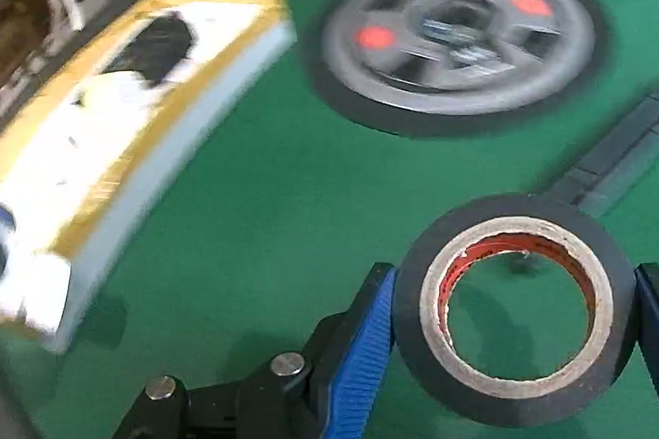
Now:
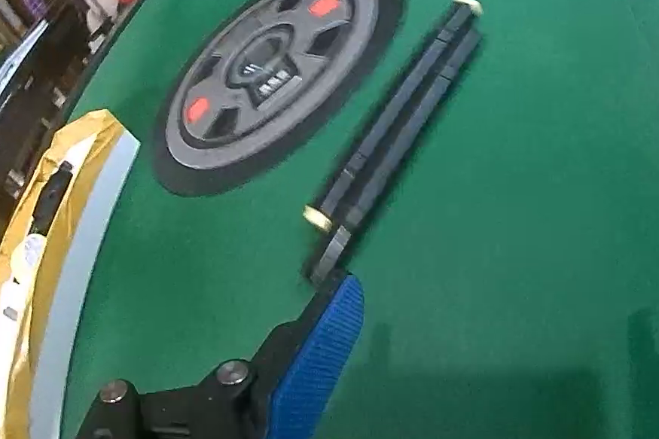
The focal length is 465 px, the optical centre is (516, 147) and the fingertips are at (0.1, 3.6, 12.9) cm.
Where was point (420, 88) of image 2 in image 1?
[641, 136]
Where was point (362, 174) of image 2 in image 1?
[584, 188]
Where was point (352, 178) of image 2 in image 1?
[581, 189]
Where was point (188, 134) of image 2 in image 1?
[359, 58]
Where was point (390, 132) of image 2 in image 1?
[612, 163]
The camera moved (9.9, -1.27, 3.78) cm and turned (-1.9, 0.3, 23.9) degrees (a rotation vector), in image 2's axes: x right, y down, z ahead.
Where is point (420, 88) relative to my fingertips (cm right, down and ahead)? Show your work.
Same point in image 1: (641, 136)
Lens distortion: small
Without the rotation = (641, 136) rotated by (1.9, -0.3, -23.9) degrees = (620, 72)
Disparity in x = 620 - 420 = 200 px
Pixels from centre = 620 - 516 = 104 px
Depth = (focal length * move right - pixels from centre * move ahead) / disparity = (465 * 9.9 - 104 * 3.78) / 200 = (4603.5 - 393.12) / 200 = 4210.38 / 200 = 21.1 cm
Right of the camera = (x - centre x) * depth / focal length = (420 - 516) * 21.1 / 465 = -4.4 cm
Down from the camera = (y - centre y) * depth / focal length = (88 - 147) * 21.1 / 465 = -2.7 cm
From the fingertips = (right, down, depth) - fingertips = (-4.4, -2.7, 21.1) - (0.1, 3.6, 12.9) = (-4.5, -6.3, 8.2) cm
Between the fingers? no
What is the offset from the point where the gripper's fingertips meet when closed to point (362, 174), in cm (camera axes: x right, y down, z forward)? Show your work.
Same point in image 1: (584, 188)
Lens distortion: small
Without the rotation = (584, 188) rotated by (1.9, -0.3, -23.9) degrees = (589, 142)
Disparity in x = 589 - 362 = 227 px
Pixels from centre = 589 - 516 = 73 px
Depth = (focal length * move right - pixels from centre * move ahead) / disparity = (465 * 9.9 - 73 * 3.78) / 227 = (4603.5 - 275.94) / 227 = 4327.56 / 227 = 19.1 cm
Right of the camera: about -6.5 cm
Down from the camera: about 1.1 cm
From the fingertips = (right, down, depth) - fingertips = (-6.5, 1.1, 19.1) - (0.1, 3.6, 12.9) = (-6.6, -2.5, 6.2) cm
Between the fingers? no
